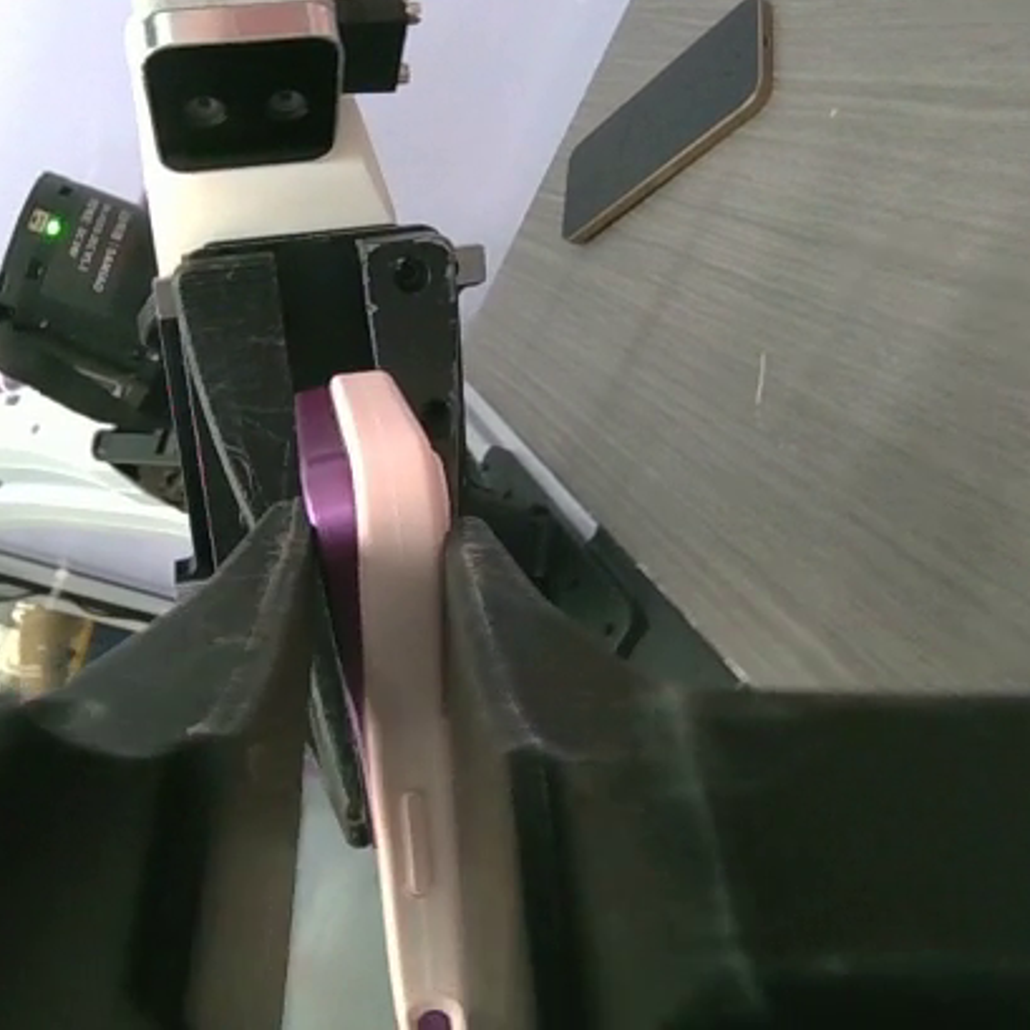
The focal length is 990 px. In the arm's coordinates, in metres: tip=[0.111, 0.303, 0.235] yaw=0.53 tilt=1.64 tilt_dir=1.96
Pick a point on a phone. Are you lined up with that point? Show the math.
Phone: pixel (713, 86)
Spot straight below the gripper: right of the image
Gap right in the image ≈ -0.005 m
Gap up in the image ≈ 0.399 m
Image right, in the arm's axes = (cos(yaw), sin(yaw)) = (cos(0.53), sin(0.53)) = (0.863, 0.506)
Image up, in the arm's axes = (-sin(yaw), cos(yaw)) = (-0.506, 0.863)
Move = gap right × image right + gap up × image up = -0.005 × (0.863, 0.506) + 0.399 × (-0.506, 0.863) = (-0.206, 0.342) m
New position = tip + move = (0.111, 0.303) + (-0.206, 0.342) = (-0.095, 0.645) m
Distance to move = √((-0.206)² + 0.342²) = 0.399 m
Lined up (within 0.02 m)? 0.399 ≥ 0.02, so no
